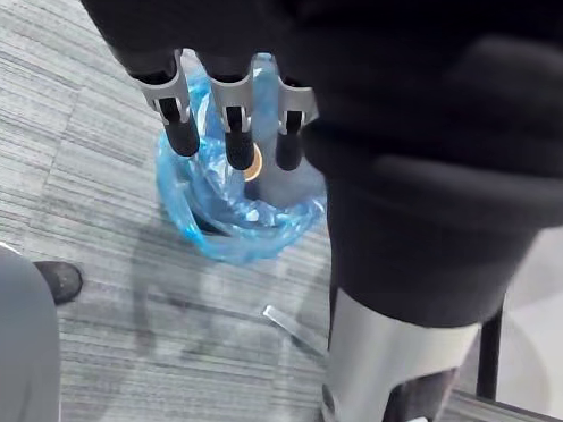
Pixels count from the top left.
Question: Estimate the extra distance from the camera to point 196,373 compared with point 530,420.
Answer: 18.2cm.

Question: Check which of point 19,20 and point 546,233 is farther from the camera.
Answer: Point 546,233 is the farther one.

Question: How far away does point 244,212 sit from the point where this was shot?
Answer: It's about 38.9cm away.

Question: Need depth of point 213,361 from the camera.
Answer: Approximately 60.3cm.

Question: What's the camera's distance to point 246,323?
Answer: Close to 63.6cm.

